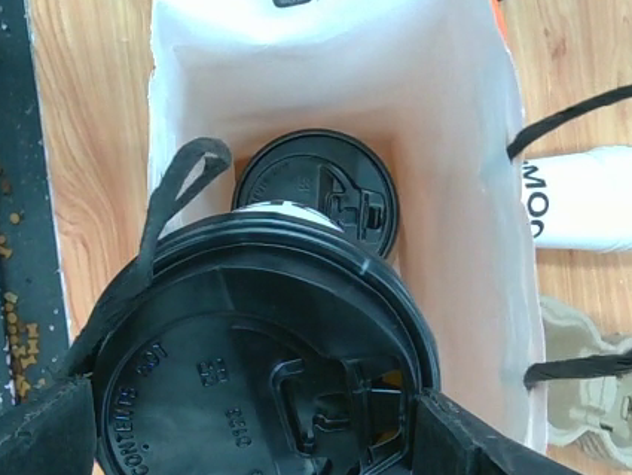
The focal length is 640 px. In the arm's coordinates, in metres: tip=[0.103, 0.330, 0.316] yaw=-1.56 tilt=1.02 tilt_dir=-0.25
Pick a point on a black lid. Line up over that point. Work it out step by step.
Black lid: at (268, 358)
Spot straight below the gripper: (252, 393)
Error right in the image ≈ 0.000 m
Error up in the image ≈ 0.008 m
Image right, in the arm's axes = (cos(yaw), sin(yaw)) = (cos(-1.56), sin(-1.56)) = (0.011, -1.000)
Image up, in the arm's axes = (-sin(yaw), cos(yaw)) = (1.000, 0.011)
Move = error right × image right + error up × image up = 0.000 × (0.011, -1.000) + 0.008 × (1.000, 0.011) = (0.008, 0.000) m
New position = tip + move = (0.103, 0.330) + (0.008, 0.000) = (0.111, 0.330) m
Length of the move = √(0.008² + 0.000²) = 0.008 m
Lined up to begin with (within 0.02 m)? 0.008 < 0.02, so yes
